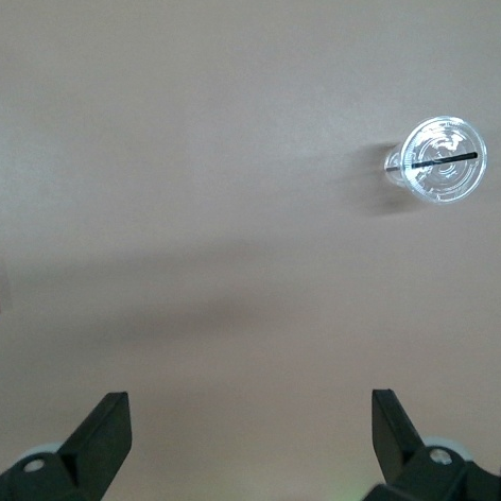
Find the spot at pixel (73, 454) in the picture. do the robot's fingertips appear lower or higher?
In the picture, the robot's fingertips appear higher than the spot at pixel (73, 454).

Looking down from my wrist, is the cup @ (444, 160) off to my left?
no

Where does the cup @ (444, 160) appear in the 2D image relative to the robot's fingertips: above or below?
In the 2D image, the cup @ (444, 160) is above the robot's fingertips.

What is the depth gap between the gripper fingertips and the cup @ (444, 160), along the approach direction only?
That'd be 0.311 m.

